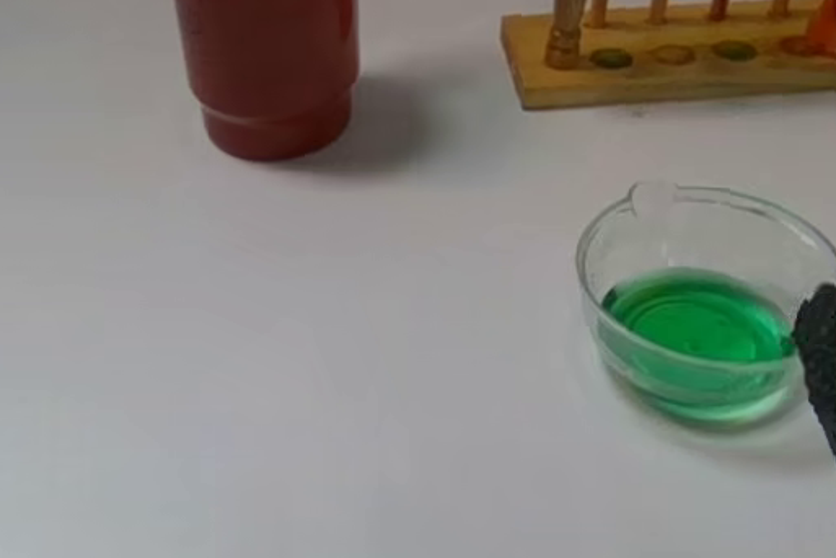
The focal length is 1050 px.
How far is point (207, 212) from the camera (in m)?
0.448
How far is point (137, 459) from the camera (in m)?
0.361
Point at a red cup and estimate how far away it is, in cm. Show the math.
Location: (266, 25)
Edges: (180, 29), (356, 29)
Size in the image = 356 − 180 = 176 px
Physical size ≈ 7.3 cm
Depth = focal length × physical size / size in the image = 1050 × 7.3 / 176 = 43.6 cm
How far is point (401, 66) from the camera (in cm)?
51.8
